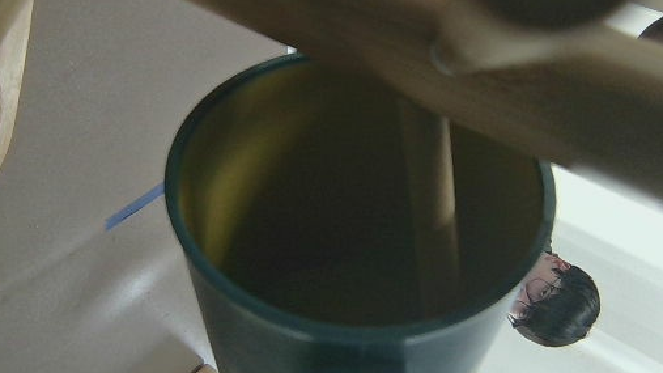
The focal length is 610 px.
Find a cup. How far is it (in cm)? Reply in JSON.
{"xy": [280, 207], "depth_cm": 16.2}
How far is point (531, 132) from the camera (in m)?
0.101
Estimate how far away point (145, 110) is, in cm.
39.7
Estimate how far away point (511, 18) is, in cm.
7.1
